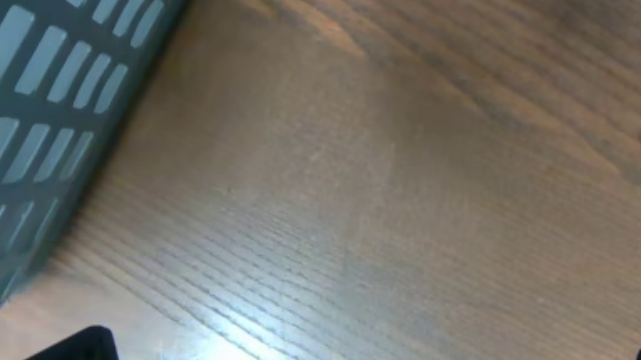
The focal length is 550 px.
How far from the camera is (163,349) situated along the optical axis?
1.034 ft

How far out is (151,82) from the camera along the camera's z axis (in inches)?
12.63

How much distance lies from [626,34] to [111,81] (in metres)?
0.283

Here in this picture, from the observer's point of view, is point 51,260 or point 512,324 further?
point 51,260

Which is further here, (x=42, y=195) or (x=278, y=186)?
(x=278, y=186)

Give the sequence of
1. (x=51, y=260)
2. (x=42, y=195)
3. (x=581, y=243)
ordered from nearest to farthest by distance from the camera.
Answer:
(x=42, y=195), (x=581, y=243), (x=51, y=260)

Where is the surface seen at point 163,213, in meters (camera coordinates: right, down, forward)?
(-0.088, 0.019, 0.318)

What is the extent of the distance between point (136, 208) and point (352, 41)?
15.5cm

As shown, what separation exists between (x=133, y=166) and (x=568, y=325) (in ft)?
0.861

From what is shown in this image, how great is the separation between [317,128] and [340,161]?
0.023 m

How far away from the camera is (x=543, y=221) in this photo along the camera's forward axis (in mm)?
298

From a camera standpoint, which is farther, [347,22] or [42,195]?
[347,22]

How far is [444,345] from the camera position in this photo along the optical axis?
0.301m

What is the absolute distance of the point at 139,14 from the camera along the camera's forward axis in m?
0.267

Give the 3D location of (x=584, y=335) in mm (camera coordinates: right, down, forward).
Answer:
(149, 88, 294)

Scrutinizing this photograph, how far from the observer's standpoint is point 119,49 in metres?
0.267

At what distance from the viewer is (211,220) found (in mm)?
315

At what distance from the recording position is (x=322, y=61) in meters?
0.312

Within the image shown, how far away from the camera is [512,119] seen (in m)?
0.302

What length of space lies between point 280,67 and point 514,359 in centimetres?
21.2

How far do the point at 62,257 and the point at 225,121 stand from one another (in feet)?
0.390

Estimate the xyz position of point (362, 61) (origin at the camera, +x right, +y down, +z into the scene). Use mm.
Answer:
(25, -68, 310)

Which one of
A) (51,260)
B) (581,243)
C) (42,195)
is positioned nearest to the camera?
(42,195)
